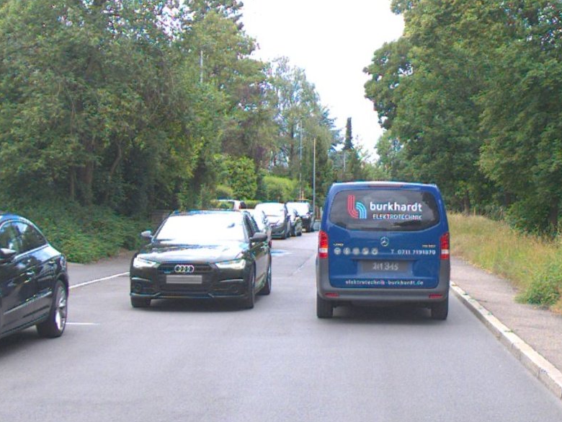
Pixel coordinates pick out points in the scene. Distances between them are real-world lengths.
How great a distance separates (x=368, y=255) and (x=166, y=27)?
23045mm

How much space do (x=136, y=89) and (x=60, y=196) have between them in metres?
3.50

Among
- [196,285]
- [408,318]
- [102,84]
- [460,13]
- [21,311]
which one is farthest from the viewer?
[460,13]

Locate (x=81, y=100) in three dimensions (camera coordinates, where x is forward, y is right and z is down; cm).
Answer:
(3427, -572, -302)

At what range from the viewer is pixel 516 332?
13.9 metres

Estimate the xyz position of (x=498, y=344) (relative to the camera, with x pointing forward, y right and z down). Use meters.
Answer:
(13.34, 2.52, 1.47)

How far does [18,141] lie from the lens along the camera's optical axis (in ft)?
98.8

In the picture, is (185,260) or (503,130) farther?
(503,130)

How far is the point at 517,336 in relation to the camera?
1343 cm

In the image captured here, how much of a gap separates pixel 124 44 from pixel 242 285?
14.7 meters

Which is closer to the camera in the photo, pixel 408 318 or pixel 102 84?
pixel 408 318

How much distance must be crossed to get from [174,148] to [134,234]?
5870 millimetres

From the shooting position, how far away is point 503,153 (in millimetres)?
38977

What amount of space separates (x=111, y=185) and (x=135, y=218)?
1545 mm

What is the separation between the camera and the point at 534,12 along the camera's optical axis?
36.1 m

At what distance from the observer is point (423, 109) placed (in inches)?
2127

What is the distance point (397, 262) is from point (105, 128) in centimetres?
1740

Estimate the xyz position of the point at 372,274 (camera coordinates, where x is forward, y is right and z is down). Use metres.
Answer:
(15.17, 1.20, 0.79)

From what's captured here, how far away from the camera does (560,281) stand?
18.1 meters

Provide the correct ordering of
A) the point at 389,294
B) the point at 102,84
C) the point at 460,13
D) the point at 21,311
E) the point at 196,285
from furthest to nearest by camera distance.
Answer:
the point at 460,13 → the point at 102,84 → the point at 196,285 → the point at 389,294 → the point at 21,311

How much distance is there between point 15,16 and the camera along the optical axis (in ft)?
93.0

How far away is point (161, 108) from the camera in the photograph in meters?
38.9

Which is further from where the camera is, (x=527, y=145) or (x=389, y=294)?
(x=527, y=145)
